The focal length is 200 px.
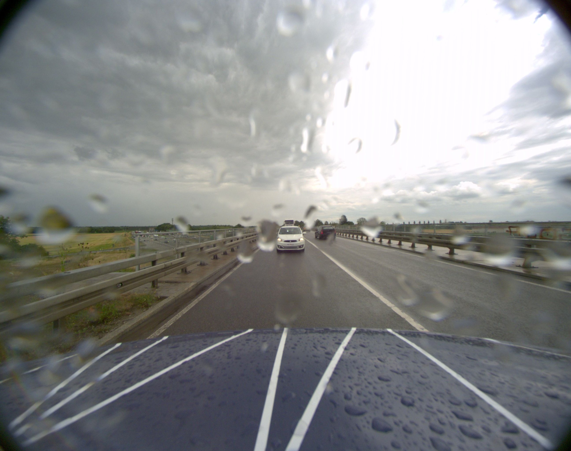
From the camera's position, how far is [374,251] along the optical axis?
11.4m

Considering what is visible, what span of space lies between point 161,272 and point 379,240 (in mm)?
16696

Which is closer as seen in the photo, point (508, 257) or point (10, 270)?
point (508, 257)

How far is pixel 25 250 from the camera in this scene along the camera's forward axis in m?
63.4

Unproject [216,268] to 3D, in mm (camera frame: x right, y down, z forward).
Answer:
(-2640, 1533, 7520)

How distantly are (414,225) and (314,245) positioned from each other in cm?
835

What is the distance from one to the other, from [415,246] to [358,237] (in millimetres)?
9037

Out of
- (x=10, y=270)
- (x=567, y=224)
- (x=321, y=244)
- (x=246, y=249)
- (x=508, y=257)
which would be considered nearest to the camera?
(x=508, y=257)

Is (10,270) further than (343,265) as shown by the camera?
Yes

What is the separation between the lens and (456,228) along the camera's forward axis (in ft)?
39.7

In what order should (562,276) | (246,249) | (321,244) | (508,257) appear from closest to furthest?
(562,276) < (508,257) < (246,249) < (321,244)

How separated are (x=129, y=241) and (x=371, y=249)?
454 inches

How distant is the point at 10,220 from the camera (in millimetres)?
60142

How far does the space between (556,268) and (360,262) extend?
498cm

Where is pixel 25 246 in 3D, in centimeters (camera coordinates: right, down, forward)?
(-8392, 596, 6443)

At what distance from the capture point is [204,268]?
744 cm

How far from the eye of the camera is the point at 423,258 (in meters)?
8.78

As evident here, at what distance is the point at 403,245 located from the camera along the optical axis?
13.1m

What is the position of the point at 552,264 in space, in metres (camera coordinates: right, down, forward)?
(6.68, 0.93, 5.04)

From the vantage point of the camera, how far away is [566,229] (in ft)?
23.8

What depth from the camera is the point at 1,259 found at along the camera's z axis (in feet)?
194

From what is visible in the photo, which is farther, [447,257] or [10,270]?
[10,270]

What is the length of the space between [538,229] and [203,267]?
13405 millimetres
